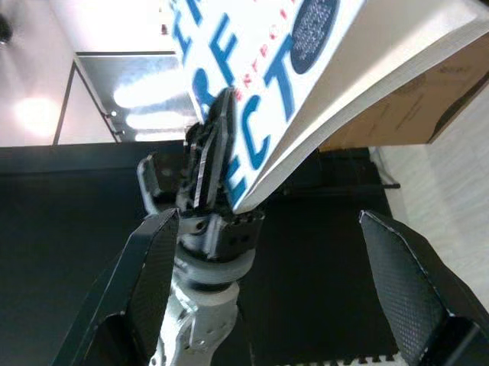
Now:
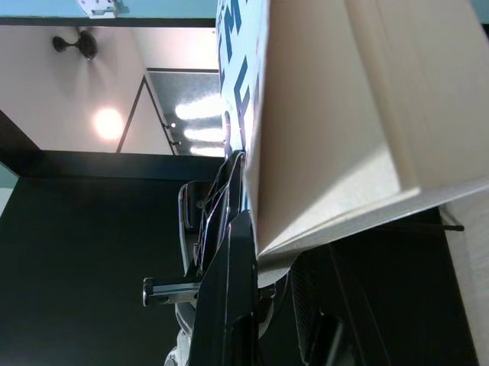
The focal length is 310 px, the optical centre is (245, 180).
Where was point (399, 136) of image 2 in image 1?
moved
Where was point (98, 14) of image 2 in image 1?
out of view
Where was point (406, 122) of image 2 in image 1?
moved
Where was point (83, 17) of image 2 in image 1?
out of view
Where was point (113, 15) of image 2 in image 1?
out of view
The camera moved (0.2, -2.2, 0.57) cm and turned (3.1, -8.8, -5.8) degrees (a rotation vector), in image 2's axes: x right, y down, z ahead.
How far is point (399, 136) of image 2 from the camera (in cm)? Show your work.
Match in image 1: it moved, so can't triangulate
Estimated depth ≈ 5.1 cm
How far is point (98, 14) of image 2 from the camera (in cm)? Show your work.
Match in image 1: out of view, so can't triangulate
Estimated depth ≈ 85.4 cm
